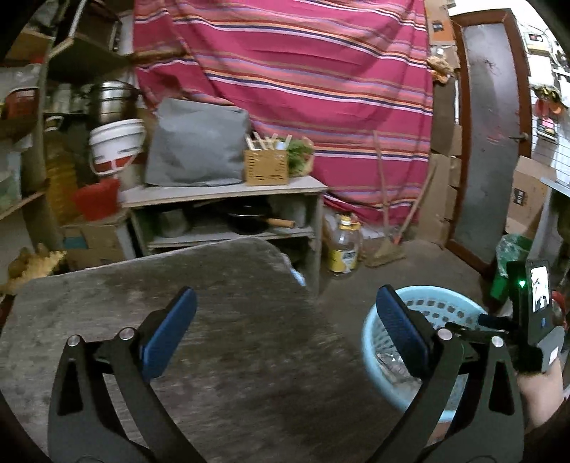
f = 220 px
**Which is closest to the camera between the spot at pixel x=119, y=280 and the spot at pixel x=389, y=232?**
The spot at pixel x=119, y=280.

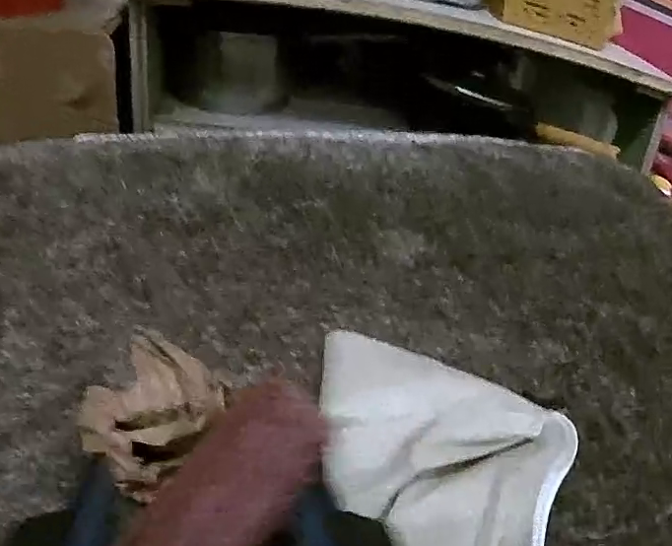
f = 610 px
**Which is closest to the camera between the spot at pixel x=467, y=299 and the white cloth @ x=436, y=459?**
The white cloth @ x=436, y=459.

